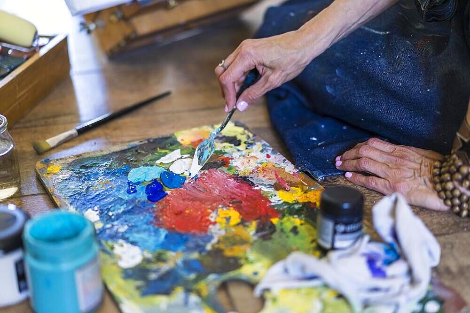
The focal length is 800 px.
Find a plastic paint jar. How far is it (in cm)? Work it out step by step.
Pixel: (339, 217)
Opposite edges: (333, 248), (346, 187)
Apparent size = √((346 − 333)² + (248 − 187)²) = 62 px
Real size ≈ 7.1 cm
Distance from the camera = focal length × real size ÷ apparent size = 800 × 7.1 ÷ 62 = 91.6 cm
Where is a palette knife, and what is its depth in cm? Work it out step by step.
Pixel: (209, 142)
Opposite edges: (189, 174), (256, 69)
Apparent size = √((256 − 189)² + (174 − 69)²) = 125 px
Real size ≈ 17.7 cm
Distance from the camera = focal length × real size ÷ apparent size = 800 × 17.7 ÷ 125 = 113.3 cm
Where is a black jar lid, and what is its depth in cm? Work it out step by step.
Pixel: (341, 202)
Opposite edges: (320, 200), (362, 204)
Apparent size = √((362 − 320)² + (204 − 200)²) = 42 px
Real size ≈ 4.7 cm
Distance from the camera = focal length × real size ÷ apparent size = 800 × 4.7 ÷ 42 = 89.5 cm
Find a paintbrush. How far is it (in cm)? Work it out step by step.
Pixel: (90, 125)
Opposite edges: (34, 149), (169, 91)
Apparent size = √((169 − 34)² + (149 − 91)²) = 147 px
Real size ≈ 22.5 cm
Distance from the camera = focal length × real size ÷ apparent size = 800 × 22.5 ÷ 147 = 122.4 cm
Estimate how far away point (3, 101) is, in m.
1.21
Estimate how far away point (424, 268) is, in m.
0.90
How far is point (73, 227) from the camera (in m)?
0.87
